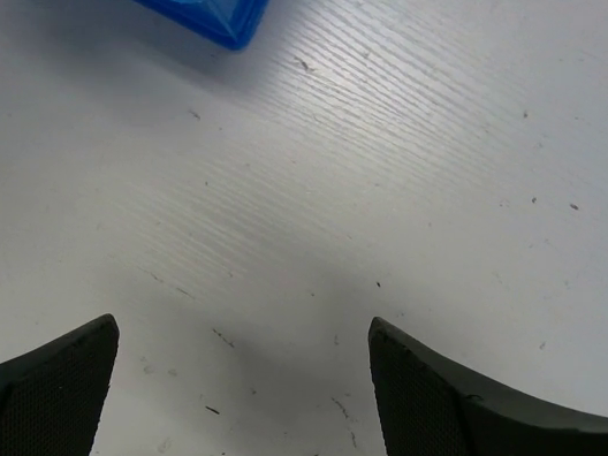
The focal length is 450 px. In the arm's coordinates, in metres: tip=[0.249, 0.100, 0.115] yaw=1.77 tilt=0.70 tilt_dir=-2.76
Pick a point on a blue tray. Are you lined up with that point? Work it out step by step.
Blue tray: pixel (209, 14)
Where the gripper would land if it went straight down: (277, 270)
Offset right in the image ≈ -0.025 m
Offset up in the image ≈ 0.116 m
Image right, in the arm's axes = (cos(yaw), sin(yaw)) = (cos(1.77), sin(1.77)) = (-0.198, 0.980)
Image up, in the arm's axes = (-sin(yaw), cos(yaw)) = (-0.980, -0.198)
Move = offset right × image right + offset up × image up = -0.025 × (-0.198, 0.980) + 0.116 × (-0.980, -0.198) = (-0.109, -0.047) m
New position = tip + move = (0.249, 0.100) + (-0.109, -0.047) = (0.140, 0.053) m
Length of the move = √((-0.109)² + (-0.047)²) = 0.119 m
Lined up (within 0.02 m)? 0.119 ≥ 0.02, so no
